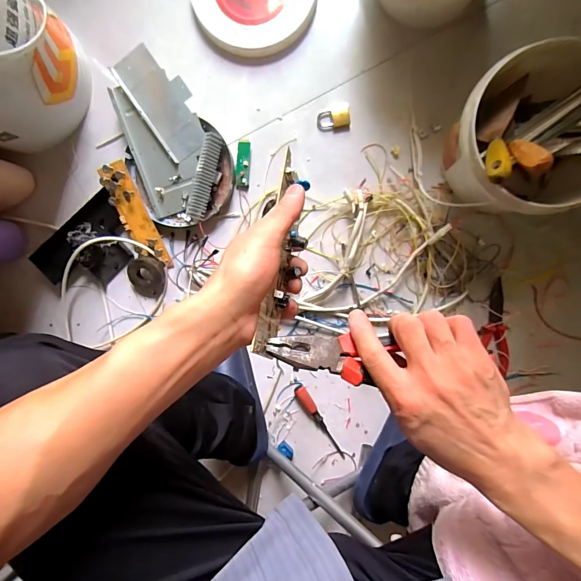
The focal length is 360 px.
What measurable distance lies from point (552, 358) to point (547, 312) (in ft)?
0.290

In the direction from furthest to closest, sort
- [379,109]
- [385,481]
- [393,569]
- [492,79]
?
1. [379,109]
2. [385,481]
3. [492,79]
4. [393,569]

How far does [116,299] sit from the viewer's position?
2.342 feet

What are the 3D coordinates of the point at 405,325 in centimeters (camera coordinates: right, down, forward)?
(9.1, 2.8, 28.4)

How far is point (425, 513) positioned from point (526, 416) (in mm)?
190

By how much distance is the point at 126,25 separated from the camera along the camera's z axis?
2.154ft

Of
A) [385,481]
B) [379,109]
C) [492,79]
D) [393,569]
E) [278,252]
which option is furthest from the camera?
[379,109]

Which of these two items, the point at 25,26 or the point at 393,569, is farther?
the point at 25,26

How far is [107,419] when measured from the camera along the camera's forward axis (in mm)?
239

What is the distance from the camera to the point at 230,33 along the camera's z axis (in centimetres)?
63.8

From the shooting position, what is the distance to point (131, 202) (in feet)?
2.143

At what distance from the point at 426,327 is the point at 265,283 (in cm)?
13.4

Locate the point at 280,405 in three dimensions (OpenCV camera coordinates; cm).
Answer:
(-2.0, 22.8, 70.7)

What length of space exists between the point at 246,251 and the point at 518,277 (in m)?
0.585

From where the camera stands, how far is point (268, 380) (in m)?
0.703

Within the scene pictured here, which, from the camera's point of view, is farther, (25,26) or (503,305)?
(503,305)

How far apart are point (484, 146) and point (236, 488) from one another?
0.733 meters

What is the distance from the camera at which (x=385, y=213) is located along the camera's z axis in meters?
0.662

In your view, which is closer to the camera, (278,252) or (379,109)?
(278,252)

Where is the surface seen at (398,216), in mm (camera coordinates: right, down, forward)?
(196, -134, 654)

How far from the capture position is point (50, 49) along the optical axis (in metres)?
0.558

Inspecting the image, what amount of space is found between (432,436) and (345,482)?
44.0 centimetres

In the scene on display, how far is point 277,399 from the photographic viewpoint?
2.317ft
